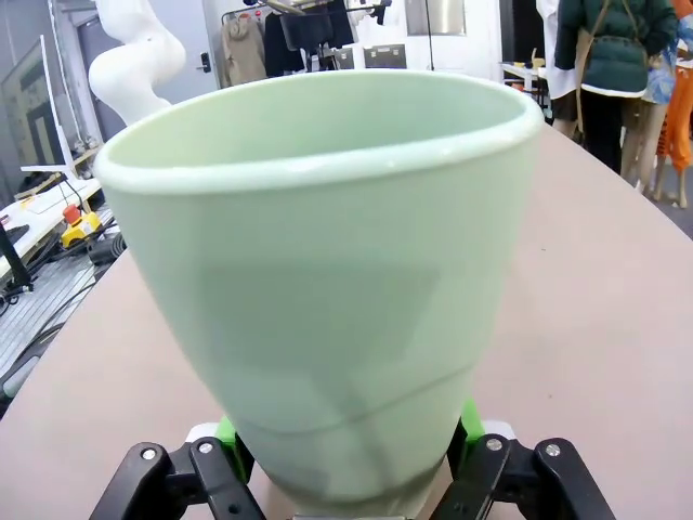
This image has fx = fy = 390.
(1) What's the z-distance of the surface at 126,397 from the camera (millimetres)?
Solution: 218mm
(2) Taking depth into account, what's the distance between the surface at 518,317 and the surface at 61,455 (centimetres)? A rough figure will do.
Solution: 30cm
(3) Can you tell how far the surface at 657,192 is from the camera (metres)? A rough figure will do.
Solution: 2.03m
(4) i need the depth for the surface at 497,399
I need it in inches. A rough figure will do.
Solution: 7in
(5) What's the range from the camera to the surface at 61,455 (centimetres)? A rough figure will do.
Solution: 18cm
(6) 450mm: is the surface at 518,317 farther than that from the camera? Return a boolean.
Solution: false
